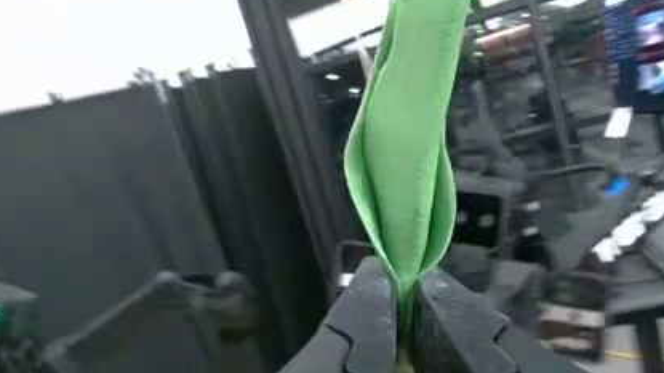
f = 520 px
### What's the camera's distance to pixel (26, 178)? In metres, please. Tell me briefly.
Measured from the camera, pixel (26, 178) is 1.94 metres away.

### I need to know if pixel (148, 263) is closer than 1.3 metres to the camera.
Nope.

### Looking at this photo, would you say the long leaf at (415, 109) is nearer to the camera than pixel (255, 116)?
Yep.

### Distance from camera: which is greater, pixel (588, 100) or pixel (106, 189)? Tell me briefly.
Of pixel (588, 100) and pixel (106, 189), the more distant from the viewpoint is pixel (588, 100).

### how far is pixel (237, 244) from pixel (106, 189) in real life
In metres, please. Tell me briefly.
In the real scene, pixel (106, 189) and pixel (237, 244) are separated by 0.73 metres, point to point.

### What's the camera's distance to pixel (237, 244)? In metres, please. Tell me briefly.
From the lens, pixel (237, 244) is about 2.64 metres away.

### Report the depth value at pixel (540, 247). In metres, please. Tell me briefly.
The camera is separated from pixel (540, 247) by 0.42 metres.

